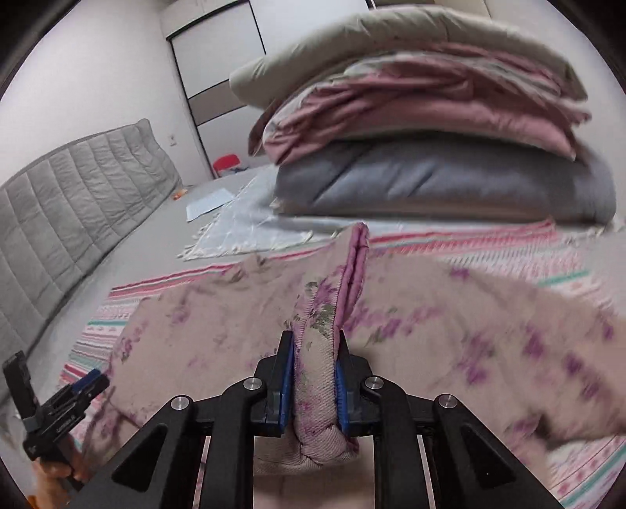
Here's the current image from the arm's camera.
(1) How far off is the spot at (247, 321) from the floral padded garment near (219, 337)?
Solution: Approximately 1.7 inches.
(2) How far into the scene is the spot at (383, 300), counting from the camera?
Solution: Approximately 10.4 inches.
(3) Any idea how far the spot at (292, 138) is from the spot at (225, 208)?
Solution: Approximately 15.3 inches.
